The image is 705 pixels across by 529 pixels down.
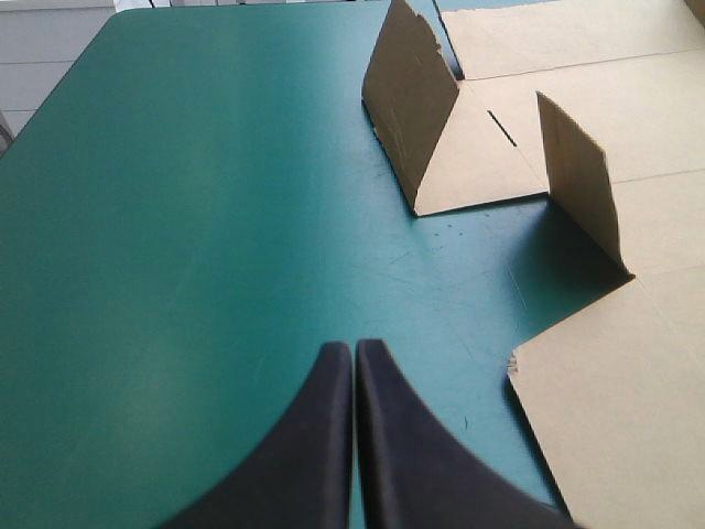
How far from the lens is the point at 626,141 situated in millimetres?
447

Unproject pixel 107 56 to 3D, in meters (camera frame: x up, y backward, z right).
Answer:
(0.199, -0.605, -0.264)

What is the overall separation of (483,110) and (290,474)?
0.463 m

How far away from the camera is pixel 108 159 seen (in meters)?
0.463

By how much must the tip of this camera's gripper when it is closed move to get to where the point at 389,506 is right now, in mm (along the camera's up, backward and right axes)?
(1, 58, 3)

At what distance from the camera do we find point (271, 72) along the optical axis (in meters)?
0.563

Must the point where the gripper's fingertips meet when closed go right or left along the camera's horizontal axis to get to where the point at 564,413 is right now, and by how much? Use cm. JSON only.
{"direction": "right", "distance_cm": 10.9}

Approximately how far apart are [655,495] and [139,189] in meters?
0.388

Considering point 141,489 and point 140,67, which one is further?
point 140,67

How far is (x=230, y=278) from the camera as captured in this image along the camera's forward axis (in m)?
0.359

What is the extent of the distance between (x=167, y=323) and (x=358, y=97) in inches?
11.31

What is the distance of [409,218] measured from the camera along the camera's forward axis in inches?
15.42

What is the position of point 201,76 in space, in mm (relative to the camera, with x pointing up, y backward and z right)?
(165, -562, -151)

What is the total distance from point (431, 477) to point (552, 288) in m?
0.295

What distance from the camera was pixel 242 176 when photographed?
1.436ft

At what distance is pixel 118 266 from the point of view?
0.373 metres

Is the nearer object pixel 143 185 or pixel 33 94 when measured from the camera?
pixel 143 185

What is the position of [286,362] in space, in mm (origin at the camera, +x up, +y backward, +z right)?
(-71, -311, -35)

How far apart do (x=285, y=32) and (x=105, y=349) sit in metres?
0.435

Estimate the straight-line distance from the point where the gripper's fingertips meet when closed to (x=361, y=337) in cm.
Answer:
20.2

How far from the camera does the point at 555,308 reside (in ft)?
1.079

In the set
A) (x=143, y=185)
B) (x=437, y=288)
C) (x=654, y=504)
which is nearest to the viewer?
(x=654, y=504)

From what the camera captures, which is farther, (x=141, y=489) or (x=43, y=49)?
(x=43, y=49)

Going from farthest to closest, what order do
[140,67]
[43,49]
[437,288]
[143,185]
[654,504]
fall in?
[43,49] → [140,67] → [143,185] → [437,288] → [654,504]

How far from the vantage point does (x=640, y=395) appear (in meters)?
0.285

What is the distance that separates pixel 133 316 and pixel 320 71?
32.7cm

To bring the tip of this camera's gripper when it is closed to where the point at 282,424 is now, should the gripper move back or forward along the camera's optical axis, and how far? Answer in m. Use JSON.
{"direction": "back", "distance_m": 0.037}
